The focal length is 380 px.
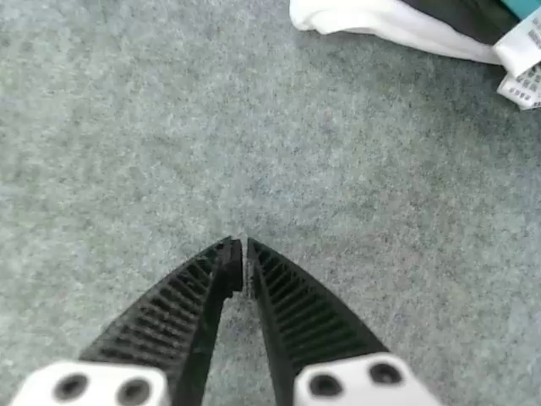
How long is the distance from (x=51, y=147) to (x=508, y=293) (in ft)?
0.564

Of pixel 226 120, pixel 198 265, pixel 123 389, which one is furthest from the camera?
pixel 226 120

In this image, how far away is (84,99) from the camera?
0.126 m

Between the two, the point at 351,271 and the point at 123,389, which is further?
the point at 351,271

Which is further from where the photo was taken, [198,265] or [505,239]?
[505,239]

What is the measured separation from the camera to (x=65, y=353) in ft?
0.402

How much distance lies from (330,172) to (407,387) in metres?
0.080

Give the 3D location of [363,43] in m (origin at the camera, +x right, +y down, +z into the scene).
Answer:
(0.036, -0.057, 0.142)

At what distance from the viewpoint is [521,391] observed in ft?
0.489

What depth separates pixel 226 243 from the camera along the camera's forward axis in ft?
0.400

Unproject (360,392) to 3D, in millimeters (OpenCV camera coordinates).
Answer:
(17, 36, 71)

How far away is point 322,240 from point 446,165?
0.184ft

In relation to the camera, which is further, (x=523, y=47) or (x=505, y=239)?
(x=505, y=239)

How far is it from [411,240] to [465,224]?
0.023 metres

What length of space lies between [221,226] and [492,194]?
10.4 cm

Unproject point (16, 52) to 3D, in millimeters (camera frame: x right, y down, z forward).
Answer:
(-80, -47, 123)

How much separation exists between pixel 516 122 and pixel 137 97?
14.2 cm

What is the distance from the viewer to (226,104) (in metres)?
0.133

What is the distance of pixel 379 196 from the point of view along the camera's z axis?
14.1cm

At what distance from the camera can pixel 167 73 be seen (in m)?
0.130

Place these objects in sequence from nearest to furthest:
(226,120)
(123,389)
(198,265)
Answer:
(123,389)
(198,265)
(226,120)

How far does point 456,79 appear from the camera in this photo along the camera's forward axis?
0.483 ft

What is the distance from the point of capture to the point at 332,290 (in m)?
0.138
